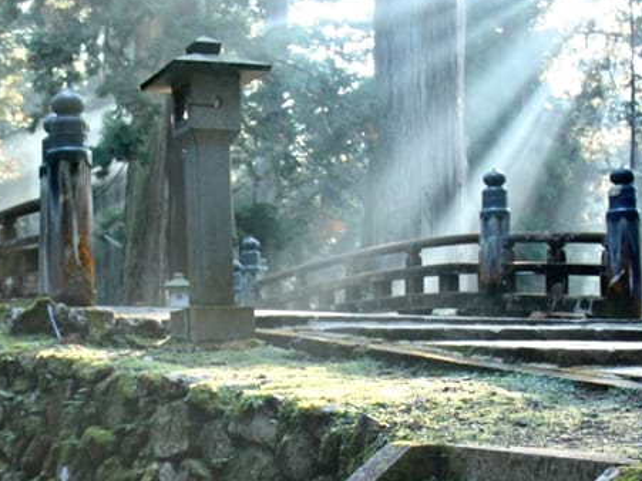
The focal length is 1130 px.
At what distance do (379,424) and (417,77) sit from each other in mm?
12901

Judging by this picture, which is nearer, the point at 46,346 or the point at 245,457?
the point at 245,457

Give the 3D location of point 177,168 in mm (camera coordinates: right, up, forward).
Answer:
(-1042, 523, 8196)

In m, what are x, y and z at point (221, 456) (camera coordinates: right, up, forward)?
(-0.46, -1.01, 5.23)

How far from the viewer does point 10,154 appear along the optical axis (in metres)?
45.4

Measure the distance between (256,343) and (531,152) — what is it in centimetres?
2156

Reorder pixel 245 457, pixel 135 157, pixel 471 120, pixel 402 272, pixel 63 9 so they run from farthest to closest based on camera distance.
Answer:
pixel 471 120 > pixel 63 9 > pixel 135 157 > pixel 402 272 > pixel 245 457

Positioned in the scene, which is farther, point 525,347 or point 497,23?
point 497,23

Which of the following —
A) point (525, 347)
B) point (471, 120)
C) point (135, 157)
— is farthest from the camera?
point (471, 120)

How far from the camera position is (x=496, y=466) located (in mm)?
4060

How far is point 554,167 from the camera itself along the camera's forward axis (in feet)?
91.6

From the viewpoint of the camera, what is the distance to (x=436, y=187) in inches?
667

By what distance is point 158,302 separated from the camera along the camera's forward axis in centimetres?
1640

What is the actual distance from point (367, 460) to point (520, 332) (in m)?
4.26

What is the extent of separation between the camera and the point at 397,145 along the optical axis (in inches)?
672

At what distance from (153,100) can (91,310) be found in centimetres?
998

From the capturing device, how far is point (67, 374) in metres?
7.03

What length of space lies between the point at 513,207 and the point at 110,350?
21596 millimetres

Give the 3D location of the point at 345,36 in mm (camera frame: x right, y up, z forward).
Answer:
(568, 5368, 30792)

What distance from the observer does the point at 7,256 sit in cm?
1141

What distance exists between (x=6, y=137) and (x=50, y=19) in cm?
1135

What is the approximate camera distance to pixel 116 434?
619 cm

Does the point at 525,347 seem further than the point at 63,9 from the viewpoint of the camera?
No
